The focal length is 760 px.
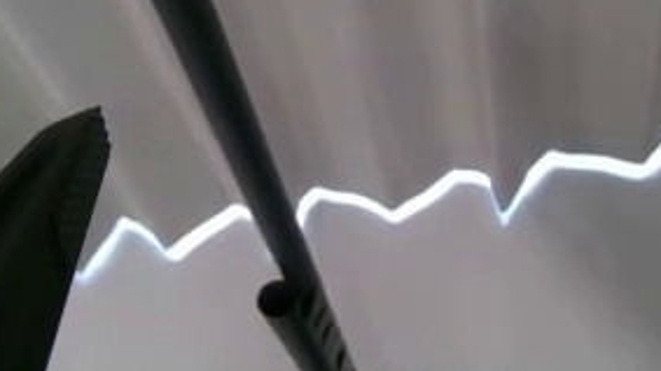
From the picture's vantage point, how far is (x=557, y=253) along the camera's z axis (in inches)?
47.14

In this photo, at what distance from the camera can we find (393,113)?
45.98 inches

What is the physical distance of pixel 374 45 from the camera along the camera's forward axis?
105.2 centimetres

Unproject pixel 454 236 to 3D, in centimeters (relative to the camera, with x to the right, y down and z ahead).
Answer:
(20.2, 8.3, 124.5)

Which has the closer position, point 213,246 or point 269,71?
point 269,71

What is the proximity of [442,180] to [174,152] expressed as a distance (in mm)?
451

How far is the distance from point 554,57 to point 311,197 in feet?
1.55

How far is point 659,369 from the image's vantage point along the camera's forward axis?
107.5cm

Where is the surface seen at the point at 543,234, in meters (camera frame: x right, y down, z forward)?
(0.340, 0.078, 1.219)

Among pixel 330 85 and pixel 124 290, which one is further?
pixel 124 290

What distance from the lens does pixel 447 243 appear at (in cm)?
124.3

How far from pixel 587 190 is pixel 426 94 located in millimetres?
329

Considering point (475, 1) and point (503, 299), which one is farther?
point (503, 299)

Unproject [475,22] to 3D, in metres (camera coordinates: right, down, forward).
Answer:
(0.196, -0.221, 1.019)

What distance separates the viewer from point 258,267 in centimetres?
127.0

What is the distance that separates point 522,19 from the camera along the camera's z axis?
1031mm

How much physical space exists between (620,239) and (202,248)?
68.4 centimetres

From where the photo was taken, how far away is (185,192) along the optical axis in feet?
4.21

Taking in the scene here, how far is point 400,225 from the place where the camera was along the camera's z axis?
127.7cm

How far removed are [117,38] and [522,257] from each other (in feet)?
2.27

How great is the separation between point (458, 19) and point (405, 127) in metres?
0.22
